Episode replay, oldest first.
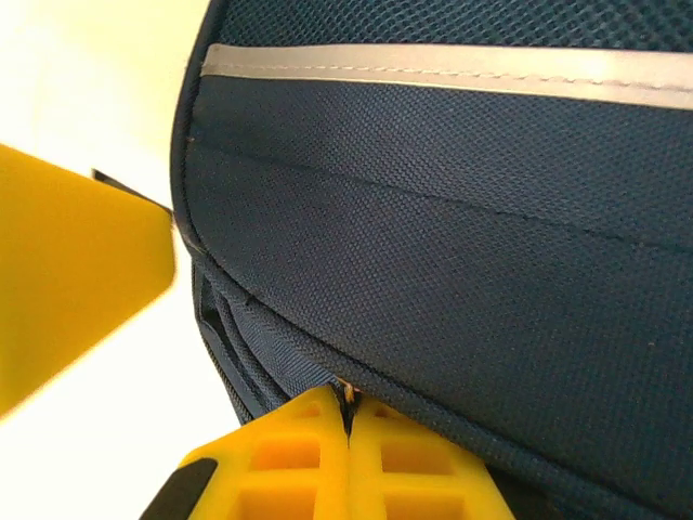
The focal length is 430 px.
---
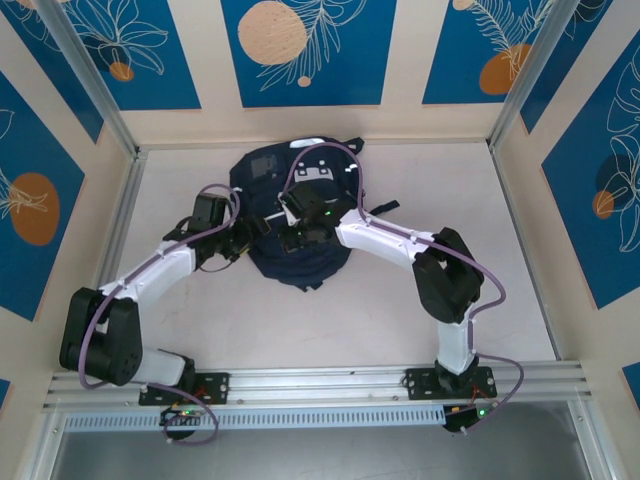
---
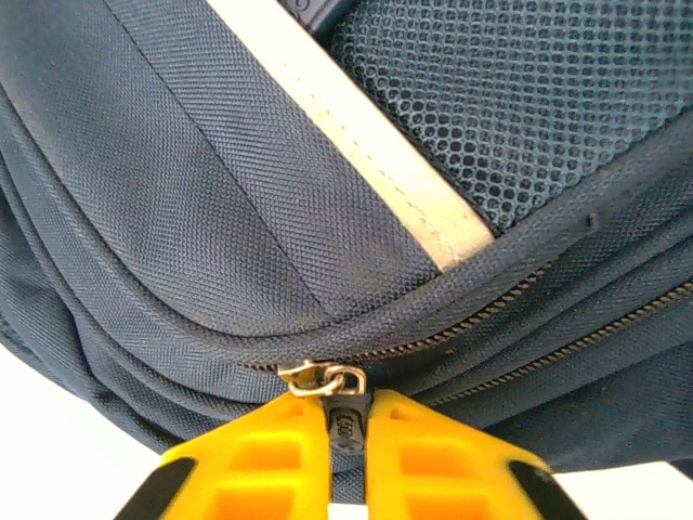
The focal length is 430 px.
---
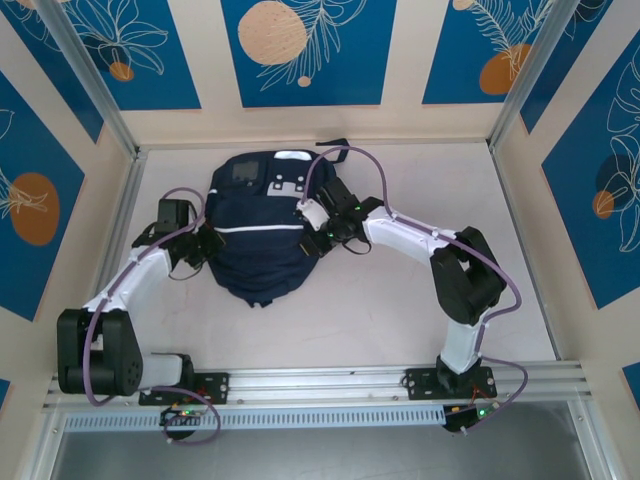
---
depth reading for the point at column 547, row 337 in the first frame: 6.4 cm
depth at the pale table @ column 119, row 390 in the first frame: 23.3 cm
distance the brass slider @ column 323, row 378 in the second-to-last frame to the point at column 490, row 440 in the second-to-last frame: 3.3 cm
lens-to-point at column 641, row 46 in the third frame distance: 6.9 cm
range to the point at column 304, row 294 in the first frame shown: 8.5 cm
